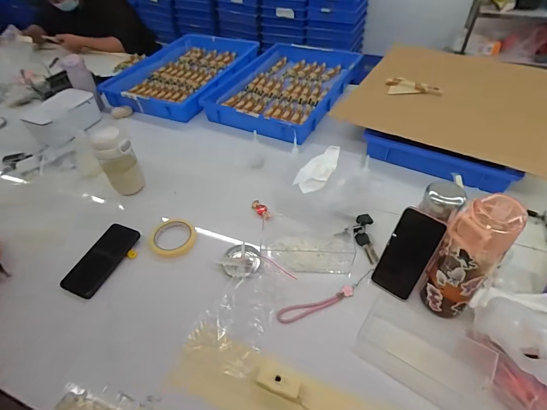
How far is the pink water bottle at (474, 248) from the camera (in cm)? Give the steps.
Opposite edges: (510, 196), (429, 310)
Real span parallel to the image plane: about 21.6 cm
Apparent span = sqrt((510 - 429)^2 + (310 - 196)^2) = 140 px
Focal length: about 330 px
Distance = focal length * real span / apparent span = 330 * 21.6 / 140 = 50.9 cm
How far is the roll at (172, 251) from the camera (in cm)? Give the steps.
Opposite edges: (150, 238), (196, 238)
Real span parallel to the image plane: about 10.2 cm
Apparent span = 196 - 150 = 46 px
Distance = focal length * real span / apparent span = 330 * 10.2 / 46 = 73.2 cm
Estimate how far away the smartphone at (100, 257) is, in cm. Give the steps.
Opposite edges: (130, 228), (73, 294)
Real span parallel to the image plane: about 18.0 cm
Apparent span = sqrt((130 - 73)^2 + (294 - 228)^2) = 87 px
Distance = focal length * real span / apparent span = 330 * 18.0 / 87 = 68.3 cm
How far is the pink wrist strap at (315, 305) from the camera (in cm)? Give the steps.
Opposite edges: (276, 319), (354, 291)
Real span parallel to the image plane: about 15.0 cm
Apparent span = sqrt((354 - 276)^2 + (319 - 291)^2) = 83 px
Distance = focal length * real span / apparent span = 330 * 15.0 / 83 = 59.6 cm
